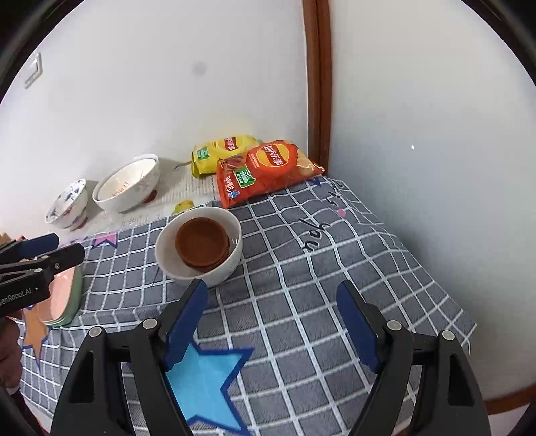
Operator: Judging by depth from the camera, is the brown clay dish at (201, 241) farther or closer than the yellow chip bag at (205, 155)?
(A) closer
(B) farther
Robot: (A) closer
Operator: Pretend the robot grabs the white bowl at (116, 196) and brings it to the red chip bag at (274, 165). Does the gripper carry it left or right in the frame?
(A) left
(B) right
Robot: (B) right
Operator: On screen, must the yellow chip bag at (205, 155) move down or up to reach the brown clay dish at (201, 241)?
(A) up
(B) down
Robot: (B) down
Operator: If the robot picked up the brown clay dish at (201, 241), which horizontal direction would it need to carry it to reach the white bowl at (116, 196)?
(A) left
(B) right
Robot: (A) left
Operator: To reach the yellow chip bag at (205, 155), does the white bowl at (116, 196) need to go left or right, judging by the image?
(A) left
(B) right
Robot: (B) right
